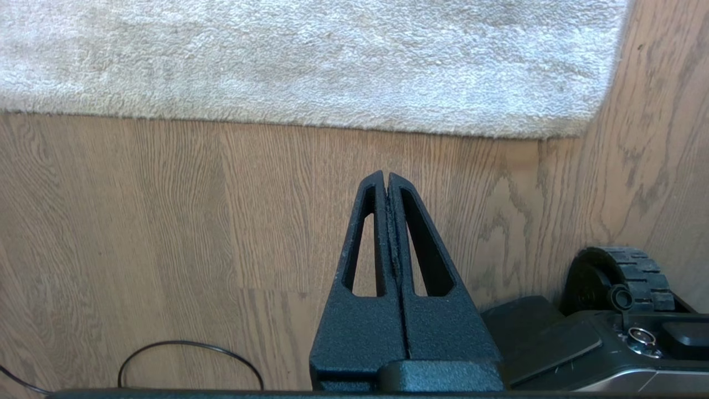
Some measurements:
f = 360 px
The spot at (200,172) has a depth from the camera of 519 mm.
Of the spot at (667,76) and the spot at (131,182), the one farther from the camera is the spot at (131,182).
The camera sees the spot at (275,197) at a depth of 529 mm.
Weighing the spot at (227,50) against the spot at (61,144) for camera distance, the nearer is the spot at (227,50).
